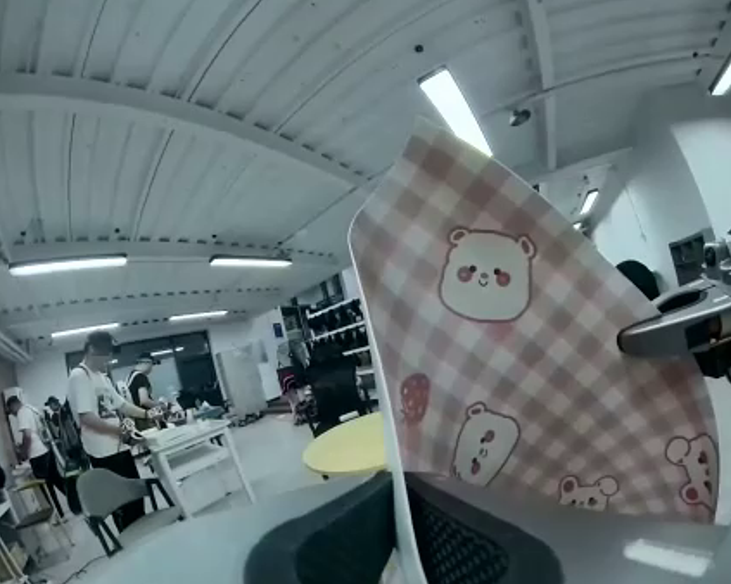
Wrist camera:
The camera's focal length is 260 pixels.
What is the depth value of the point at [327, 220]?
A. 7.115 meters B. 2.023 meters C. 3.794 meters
C.
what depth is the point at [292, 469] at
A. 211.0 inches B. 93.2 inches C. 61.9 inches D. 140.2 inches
B.
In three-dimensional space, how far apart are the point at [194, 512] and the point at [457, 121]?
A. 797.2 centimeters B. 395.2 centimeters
B.
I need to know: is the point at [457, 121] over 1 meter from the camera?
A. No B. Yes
B.
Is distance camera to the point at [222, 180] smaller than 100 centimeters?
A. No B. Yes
A.
